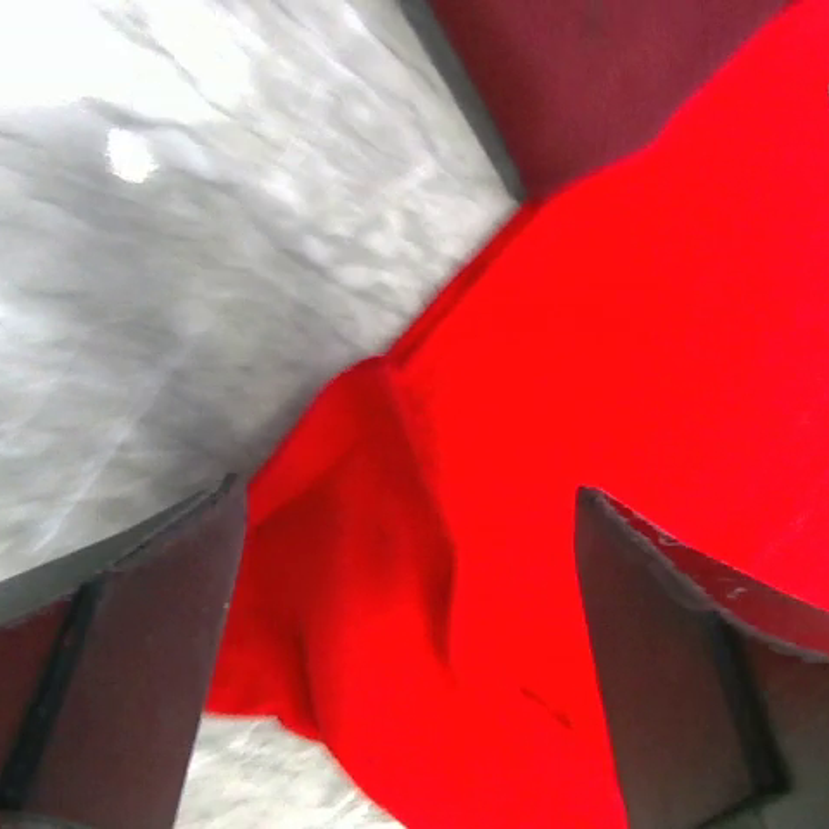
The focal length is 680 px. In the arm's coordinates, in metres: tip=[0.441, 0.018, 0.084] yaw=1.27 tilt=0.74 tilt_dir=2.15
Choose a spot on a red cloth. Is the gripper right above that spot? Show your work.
Red cloth: pixel (669, 341)
Where the gripper would land: (315, 423)
Error right in the picture ≈ 0.149 m
Error up in the picture ≈ 0.008 m
Picture right, in the arm's axes = (cos(yaw), sin(yaw)) = (cos(1.27), sin(1.27)) = (0.296, 0.955)
Picture up, in the arm's axes = (-sin(yaw), cos(yaw)) = (-0.955, 0.296)
Move = error right · picture right + error up · picture up = 0.149 · (0.296, 0.955) + 0.008 · (-0.955, 0.296) = (0.036, 0.145) m
Goal = tip + move = (0.441, 0.018) + (0.036, 0.145) = (0.477, 0.163) m
Distance to move = √(0.036² + 0.145²) = 0.149 m
Lined up (within 0.02 m)? 0.149 ≥ 0.02, so no
